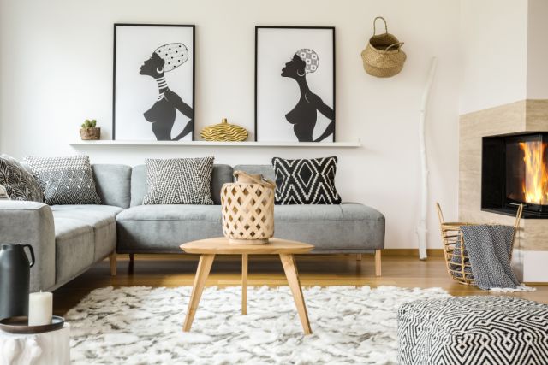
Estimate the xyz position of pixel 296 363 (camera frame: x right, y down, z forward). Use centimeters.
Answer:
(8, 66, 213)

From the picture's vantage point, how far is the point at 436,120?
505 cm

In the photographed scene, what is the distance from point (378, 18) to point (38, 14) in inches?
114

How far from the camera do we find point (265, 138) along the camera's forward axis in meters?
4.98

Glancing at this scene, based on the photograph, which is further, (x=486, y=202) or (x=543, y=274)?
(x=486, y=202)

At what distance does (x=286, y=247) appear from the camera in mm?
2559

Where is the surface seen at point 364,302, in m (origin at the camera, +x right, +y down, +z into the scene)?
(0.49, 0.65, 3.17)

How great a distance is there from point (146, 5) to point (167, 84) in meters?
0.70

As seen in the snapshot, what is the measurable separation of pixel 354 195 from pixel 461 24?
1742mm

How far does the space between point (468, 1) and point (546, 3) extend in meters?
1.14

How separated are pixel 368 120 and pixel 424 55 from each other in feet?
2.44

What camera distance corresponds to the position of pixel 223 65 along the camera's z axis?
500 centimetres

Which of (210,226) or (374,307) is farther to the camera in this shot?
(210,226)

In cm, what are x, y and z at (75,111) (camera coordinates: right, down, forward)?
(-169, -61, 498)

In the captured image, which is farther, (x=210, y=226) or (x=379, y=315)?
(x=210, y=226)

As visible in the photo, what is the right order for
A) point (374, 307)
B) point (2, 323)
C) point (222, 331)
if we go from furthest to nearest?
1. point (374, 307)
2. point (222, 331)
3. point (2, 323)

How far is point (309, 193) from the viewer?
14.7 feet

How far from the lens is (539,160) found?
3891 mm

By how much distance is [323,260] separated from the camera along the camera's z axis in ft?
15.7

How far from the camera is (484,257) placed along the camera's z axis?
3.69 m

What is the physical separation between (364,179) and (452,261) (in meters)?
1.32

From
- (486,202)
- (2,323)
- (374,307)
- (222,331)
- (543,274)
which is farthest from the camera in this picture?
(486,202)

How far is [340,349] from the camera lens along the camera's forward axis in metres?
2.32
